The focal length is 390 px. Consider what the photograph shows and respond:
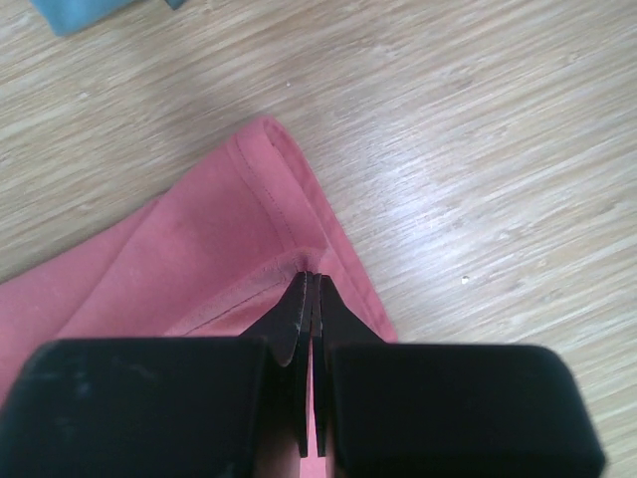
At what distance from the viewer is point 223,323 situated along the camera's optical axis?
0.218 meters

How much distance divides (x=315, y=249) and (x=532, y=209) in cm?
13.2

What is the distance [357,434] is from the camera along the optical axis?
31 millimetres

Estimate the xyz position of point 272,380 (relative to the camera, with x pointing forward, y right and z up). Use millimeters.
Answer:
(45, -6, -16)

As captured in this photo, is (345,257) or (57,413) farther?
(345,257)

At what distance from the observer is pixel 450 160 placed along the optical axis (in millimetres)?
219

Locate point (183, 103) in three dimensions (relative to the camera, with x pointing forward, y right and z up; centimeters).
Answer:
(20.2, -7.1, 7.1)

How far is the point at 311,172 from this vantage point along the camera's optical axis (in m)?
0.212

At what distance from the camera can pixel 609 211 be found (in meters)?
0.232

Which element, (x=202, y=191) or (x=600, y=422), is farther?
(x=600, y=422)

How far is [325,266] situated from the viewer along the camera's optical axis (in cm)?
21.0

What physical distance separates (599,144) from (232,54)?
0.695 ft

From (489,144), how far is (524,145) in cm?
2.1

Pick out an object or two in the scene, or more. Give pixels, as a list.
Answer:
- grey-blue shirt (80,10)

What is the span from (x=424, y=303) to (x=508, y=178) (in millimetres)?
87

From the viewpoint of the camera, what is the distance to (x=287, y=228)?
0.687 feet

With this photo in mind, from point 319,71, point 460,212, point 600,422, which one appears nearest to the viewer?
point 319,71

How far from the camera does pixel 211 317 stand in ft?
0.710
